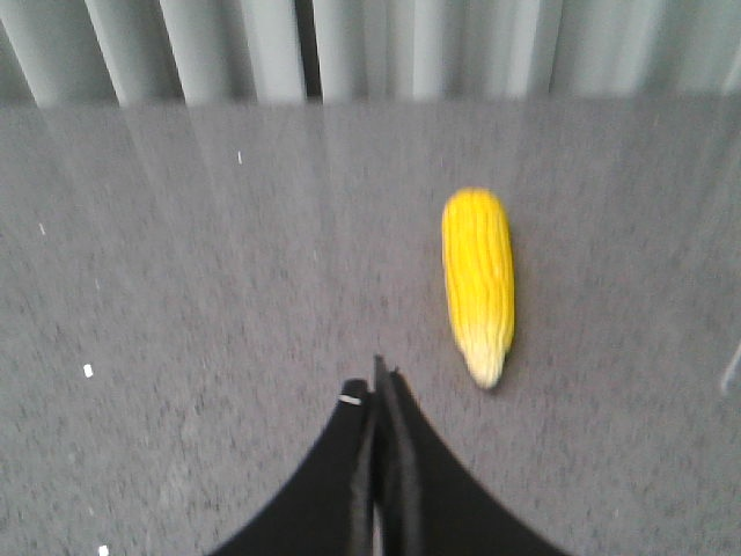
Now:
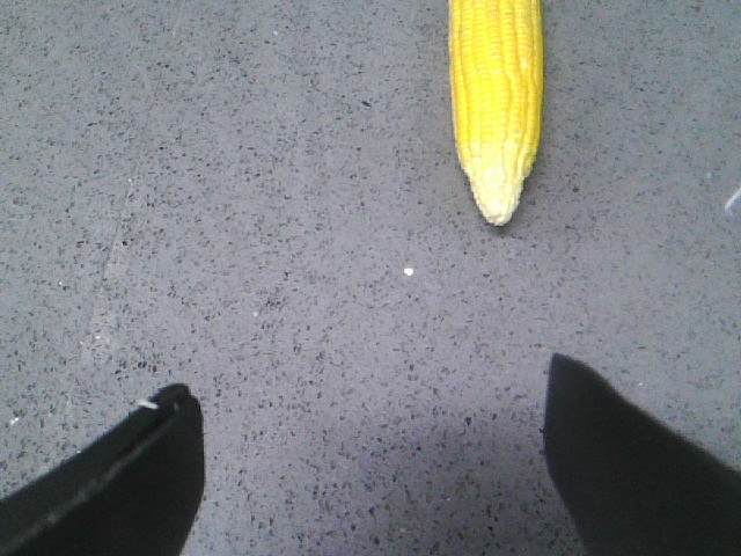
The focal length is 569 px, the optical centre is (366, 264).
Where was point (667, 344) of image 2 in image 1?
[636, 479]
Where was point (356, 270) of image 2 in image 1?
hidden
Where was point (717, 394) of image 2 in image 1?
[682, 520]
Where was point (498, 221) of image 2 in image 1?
[487, 385]
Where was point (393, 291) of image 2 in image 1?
hidden
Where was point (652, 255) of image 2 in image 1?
[616, 409]
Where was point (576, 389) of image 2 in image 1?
on the gripper
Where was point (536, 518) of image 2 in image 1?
out of view
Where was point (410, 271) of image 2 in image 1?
hidden
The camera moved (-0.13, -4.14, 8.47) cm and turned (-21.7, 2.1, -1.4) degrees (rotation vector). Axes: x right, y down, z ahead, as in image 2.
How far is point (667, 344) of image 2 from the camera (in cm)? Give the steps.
Match in image 1: (636, 479)
Lens distortion: small
Corrected for the turn = (636, 479) rotated by (21.7, -2.1, 1.4) degrees = (592, 258)
Shift in y = 258 - 344 = -86 px
Pixels from centre = 258 - 264 = -6 px
Depth = (focal length * move down - pixels from centre * move ahead) / shift = (569 * (-4.14) - (-6) * 8.47) / (-86) = (-2355.66 - (-50.82)) / (-86) = -2304.84 / (-86) = 26.8 cm
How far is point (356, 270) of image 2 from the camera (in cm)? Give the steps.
Match in image 1: hidden, so can't triangulate
Estimated depth: about 28.3 cm
